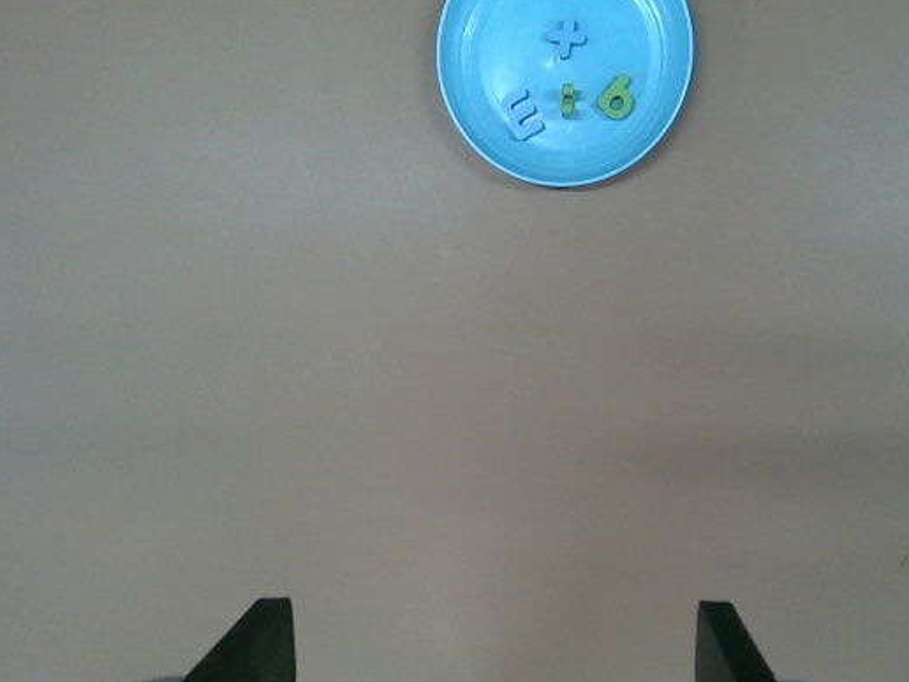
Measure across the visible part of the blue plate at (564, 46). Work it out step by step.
Real span ≈ 19.8 cm
Edges: (437, 68), (691, 68)
Span in the image = 691 − 437 = 254 px
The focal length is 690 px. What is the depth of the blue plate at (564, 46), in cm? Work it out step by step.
Depth = focal length × real span / span in the image = 690 × 19.8 / 254 = 53.8 cm
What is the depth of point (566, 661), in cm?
65.8
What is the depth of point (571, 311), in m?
0.59
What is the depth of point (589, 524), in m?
0.63
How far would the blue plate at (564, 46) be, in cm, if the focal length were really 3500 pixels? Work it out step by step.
Depth = focal length × real span / span in the image = 3500 × 19.8 / 254 = 272.8 cm
